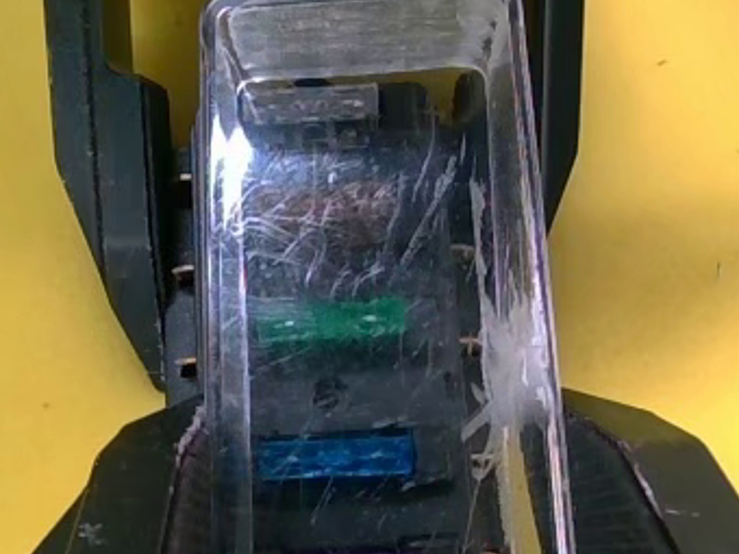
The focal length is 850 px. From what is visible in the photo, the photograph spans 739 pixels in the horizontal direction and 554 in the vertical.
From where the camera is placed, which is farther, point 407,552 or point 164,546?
point 407,552

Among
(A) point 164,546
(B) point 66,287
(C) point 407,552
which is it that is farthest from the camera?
(B) point 66,287

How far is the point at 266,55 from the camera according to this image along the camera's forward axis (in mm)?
104

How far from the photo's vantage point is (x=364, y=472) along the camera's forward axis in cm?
9.6

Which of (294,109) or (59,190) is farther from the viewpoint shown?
(59,190)

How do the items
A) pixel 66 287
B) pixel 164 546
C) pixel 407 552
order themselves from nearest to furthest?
pixel 164 546 → pixel 407 552 → pixel 66 287

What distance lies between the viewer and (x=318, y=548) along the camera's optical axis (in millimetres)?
93

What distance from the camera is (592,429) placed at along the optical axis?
0.087m

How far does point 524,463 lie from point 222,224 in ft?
0.147

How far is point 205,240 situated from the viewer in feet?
0.336

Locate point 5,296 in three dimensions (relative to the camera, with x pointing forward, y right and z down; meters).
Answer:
(0.137, -0.060, 0.003)

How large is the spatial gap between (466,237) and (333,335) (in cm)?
2.0

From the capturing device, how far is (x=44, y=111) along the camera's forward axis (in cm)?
14.6

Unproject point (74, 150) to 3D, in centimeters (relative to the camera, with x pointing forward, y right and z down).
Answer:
(12.4, -4.4, -1.9)

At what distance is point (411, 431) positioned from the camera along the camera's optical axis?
9.7 cm

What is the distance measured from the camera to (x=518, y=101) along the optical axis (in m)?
0.102

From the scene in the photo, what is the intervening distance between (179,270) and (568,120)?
63 mm

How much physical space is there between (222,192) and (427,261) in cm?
2.6

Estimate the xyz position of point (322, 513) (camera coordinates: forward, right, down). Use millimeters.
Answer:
(94, -5, 27)

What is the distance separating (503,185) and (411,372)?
0.024m

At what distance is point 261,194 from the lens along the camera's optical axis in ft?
0.341

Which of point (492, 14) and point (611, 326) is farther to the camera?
point (611, 326)
